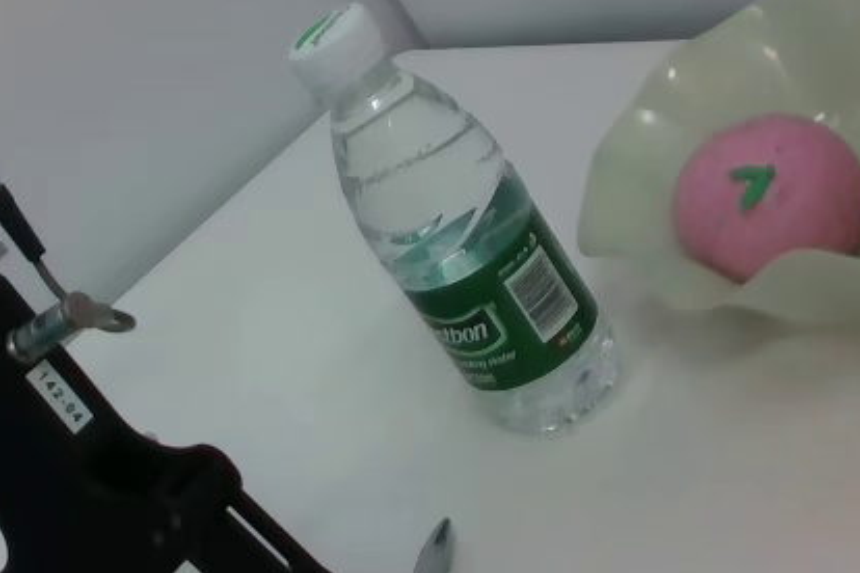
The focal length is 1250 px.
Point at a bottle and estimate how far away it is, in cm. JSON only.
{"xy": [449, 216], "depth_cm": 44.0}
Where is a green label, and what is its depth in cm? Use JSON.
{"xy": [522, 312], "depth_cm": 45.8}
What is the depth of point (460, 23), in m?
0.888
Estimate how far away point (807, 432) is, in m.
0.414
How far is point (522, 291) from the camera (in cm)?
45.5
